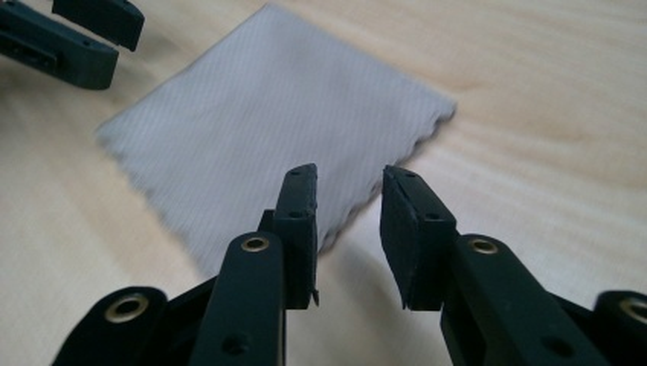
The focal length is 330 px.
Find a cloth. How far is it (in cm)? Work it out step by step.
Location: (284, 101)
Opposite edges: (165, 222), (379, 62)
Size in pixels = √((379 − 165)² + (222 − 62)²) = 267 px
True size ≈ 13.3 cm
Distance = focal length × true size ÷ size in pixels = 330 × 13.3 ÷ 267 = 16.4 cm
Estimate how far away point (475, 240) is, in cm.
6.9
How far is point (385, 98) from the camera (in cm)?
16.4
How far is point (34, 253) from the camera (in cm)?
14.0
